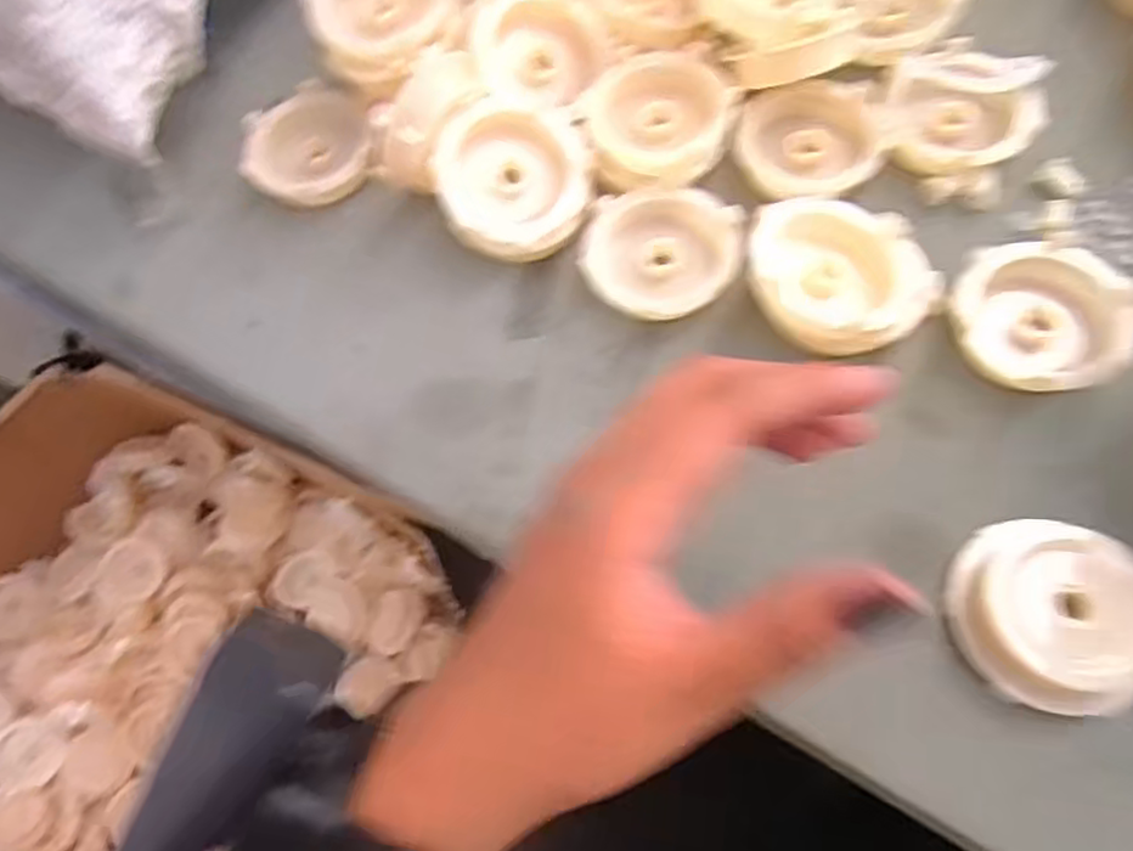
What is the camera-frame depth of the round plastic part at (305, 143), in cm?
35.3
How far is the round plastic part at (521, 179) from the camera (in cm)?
31.4
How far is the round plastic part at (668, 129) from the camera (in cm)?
32.0
